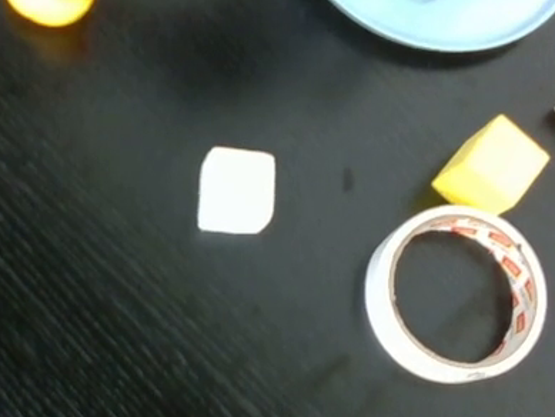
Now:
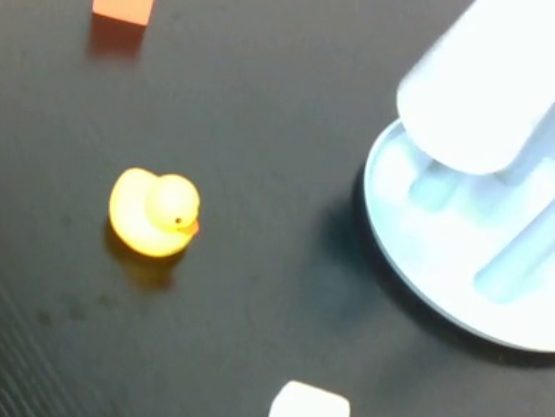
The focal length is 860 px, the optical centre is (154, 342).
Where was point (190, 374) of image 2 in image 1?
[118, 153]
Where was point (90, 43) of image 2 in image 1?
out of view
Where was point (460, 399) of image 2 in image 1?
[389, 120]
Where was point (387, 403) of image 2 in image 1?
[316, 141]
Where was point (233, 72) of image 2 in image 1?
out of view
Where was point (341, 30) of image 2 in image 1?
out of view
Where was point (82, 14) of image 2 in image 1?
out of view
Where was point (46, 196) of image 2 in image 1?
out of view
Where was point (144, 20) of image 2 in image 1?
out of view
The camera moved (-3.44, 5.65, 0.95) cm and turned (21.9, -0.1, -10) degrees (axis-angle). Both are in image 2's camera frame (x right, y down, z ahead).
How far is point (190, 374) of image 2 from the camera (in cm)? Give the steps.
In image 1: (118, 153)
Lens distortion: small
With the camera's turn undone = (118, 153) rotated by (-21.9, 0.1, 10) degrees = (124, 481)
Disparity in y = 481 - 374 = 107 px
Pixels from centre = 481 - 342 = 139 px
Depth = (focal length * move down - pixels from centre * move ahead) / disparity = (860 * 5.65 - 139 * 0.95) / 107 = (4859 - 132.05) / 107 = 4726.95 / 107 = 44.2 cm
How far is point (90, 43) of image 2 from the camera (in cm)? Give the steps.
In image 1: out of view, so can't triangulate
Depth by eye ≈ 53.7 cm
